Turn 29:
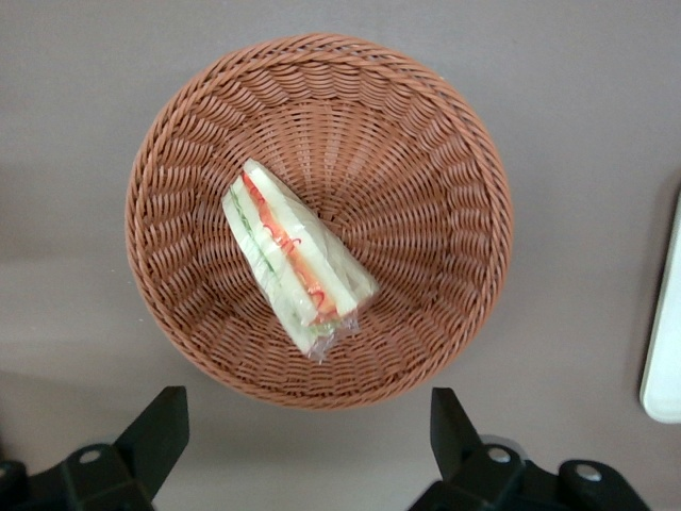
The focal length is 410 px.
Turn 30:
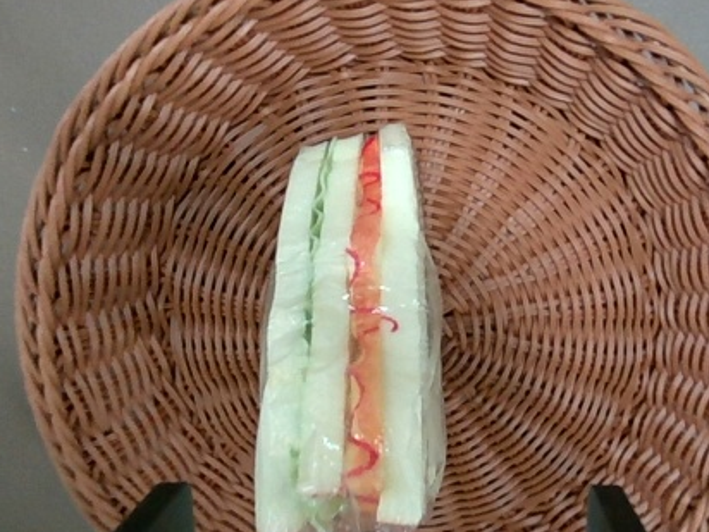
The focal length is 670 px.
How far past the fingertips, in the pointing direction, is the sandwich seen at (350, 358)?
4.4 centimeters

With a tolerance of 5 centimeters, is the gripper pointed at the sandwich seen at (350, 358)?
yes

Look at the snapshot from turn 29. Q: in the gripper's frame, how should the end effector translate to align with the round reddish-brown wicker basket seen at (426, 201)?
right by 8.2 centimeters; up by 7.1 centimeters

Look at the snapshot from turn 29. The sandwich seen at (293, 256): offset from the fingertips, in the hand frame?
left by 2.0 centimeters; up by 3.7 centimeters; forward by 11.6 centimeters

